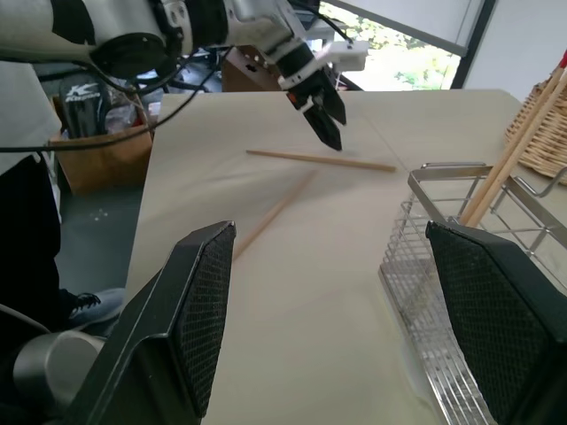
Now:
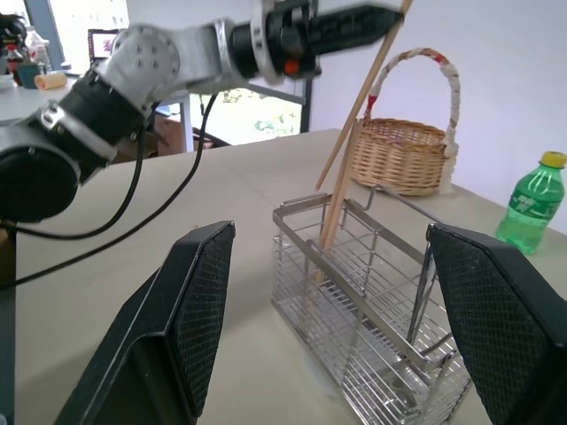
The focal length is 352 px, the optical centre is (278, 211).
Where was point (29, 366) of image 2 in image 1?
[140, 266]
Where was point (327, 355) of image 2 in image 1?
[432, 354]
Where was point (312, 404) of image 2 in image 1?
[399, 400]
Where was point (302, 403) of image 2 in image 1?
[388, 394]
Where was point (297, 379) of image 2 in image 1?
[388, 366]
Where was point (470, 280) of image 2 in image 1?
on the gripper
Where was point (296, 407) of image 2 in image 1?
[380, 396]
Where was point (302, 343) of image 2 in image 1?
[404, 328]
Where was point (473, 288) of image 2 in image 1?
on the gripper
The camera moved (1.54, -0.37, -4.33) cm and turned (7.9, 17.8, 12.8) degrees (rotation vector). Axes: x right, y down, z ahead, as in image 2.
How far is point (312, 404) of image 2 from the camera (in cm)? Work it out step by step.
Match in image 1: (399, 400)
Lens distortion: small
Corrected for the turn = (399, 400) rotated by (-7.9, -17.8, -12.8) degrees = (334, 429)
Disparity in y = 429 - 404 = 25 px
Pixels from centre = 429 - 211 = 218 px
Depth = (focal length × move down - pixels from centre × move ahead) / disparity = (352 × (-0.37) - 218 × (-4.33)) / 25 = (-130.24 - (-943.94)) / 25 = 813.7 / 25 = 32.5 cm
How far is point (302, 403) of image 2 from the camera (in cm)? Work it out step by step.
Match in image 1: (388, 394)
Lens distortion: small
Corrected for the turn = (388, 394) rotated by (-7.9, -17.8, -12.8) degrees = (323, 428)
Disparity in y = 428 - 403 = 25 px
Pixels from centre = 428 - 211 = 217 px
Depth = (focal length × move down - pixels from centre × move ahead) / disparity = (352 × (-0.37) - 217 × (-4.33)) / 25 = (-130.24 - (-939.61)) / 25 = 809.37 / 25 = 32.4 cm
